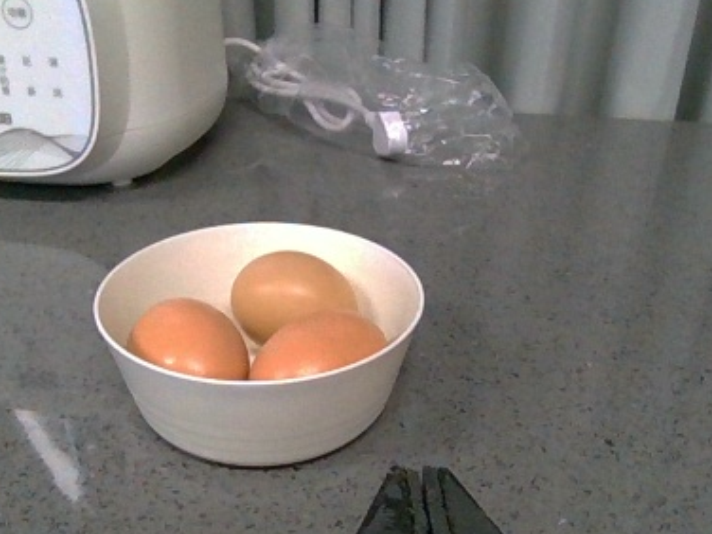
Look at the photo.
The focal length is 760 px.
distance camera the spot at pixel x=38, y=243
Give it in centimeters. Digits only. 41.4
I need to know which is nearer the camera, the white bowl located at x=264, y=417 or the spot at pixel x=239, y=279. white bowl located at x=264, y=417
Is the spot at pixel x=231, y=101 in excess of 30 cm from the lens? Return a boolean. True
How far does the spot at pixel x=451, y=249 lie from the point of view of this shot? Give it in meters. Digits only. 0.427
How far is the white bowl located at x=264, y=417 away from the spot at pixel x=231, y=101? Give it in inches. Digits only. 19.3
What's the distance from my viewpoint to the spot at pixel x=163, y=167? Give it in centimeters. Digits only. 52.5
